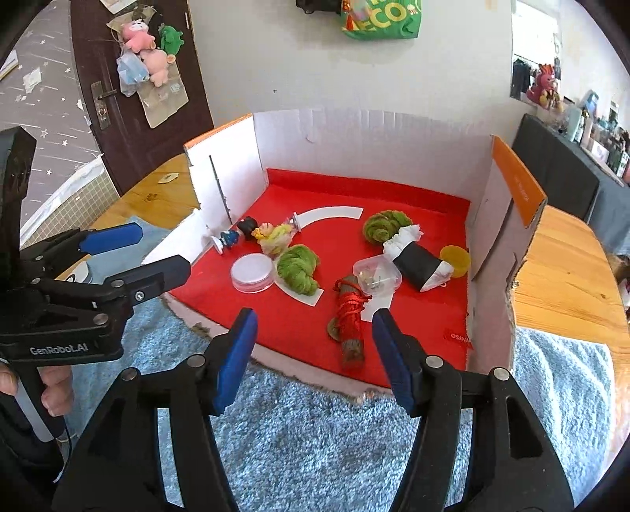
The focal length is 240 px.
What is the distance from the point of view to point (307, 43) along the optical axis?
882 mm

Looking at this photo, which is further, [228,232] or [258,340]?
[228,232]

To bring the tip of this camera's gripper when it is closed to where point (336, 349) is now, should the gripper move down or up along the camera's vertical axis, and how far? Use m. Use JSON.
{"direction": "down", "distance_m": 0.031}

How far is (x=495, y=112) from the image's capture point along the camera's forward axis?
0.767 m

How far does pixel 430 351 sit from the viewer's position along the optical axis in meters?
0.143

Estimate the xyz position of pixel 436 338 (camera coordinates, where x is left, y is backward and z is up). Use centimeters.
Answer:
(-8.8, -15.0, -6.2)

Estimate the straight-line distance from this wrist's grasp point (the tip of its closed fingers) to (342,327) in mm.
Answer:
36

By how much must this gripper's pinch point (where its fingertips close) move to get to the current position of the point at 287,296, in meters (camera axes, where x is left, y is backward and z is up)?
(0.022, -0.066, -0.001)

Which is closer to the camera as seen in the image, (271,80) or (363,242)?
(363,242)

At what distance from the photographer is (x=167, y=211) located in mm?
342

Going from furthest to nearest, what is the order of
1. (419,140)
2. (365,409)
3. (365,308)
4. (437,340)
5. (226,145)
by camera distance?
(226,145)
(419,140)
(365,308)
(437,340)
(365,409)

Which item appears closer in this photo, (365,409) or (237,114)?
(365,409)

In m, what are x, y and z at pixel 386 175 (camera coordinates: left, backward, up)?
(-0.081, -0.252, 0.085)

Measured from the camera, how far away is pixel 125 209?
384 millimetres

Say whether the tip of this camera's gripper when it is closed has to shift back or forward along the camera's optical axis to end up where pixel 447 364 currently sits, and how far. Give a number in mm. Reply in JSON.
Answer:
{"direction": "back", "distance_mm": 62}

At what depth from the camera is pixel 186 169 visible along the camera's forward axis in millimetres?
458

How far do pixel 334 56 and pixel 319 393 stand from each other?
4.226 feet

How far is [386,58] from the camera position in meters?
0.823

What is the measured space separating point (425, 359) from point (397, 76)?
4.010ft

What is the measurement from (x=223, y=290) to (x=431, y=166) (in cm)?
23.8

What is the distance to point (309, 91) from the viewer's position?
1.082 metres

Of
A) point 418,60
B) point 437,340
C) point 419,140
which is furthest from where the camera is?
point 418,60

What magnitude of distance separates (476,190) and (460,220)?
0.041 m

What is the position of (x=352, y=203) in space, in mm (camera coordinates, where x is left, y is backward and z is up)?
(-47, -280, 56)

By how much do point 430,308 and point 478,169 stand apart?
5.86 inches

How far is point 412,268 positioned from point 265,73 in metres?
1.385

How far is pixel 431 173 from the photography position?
22.6cm
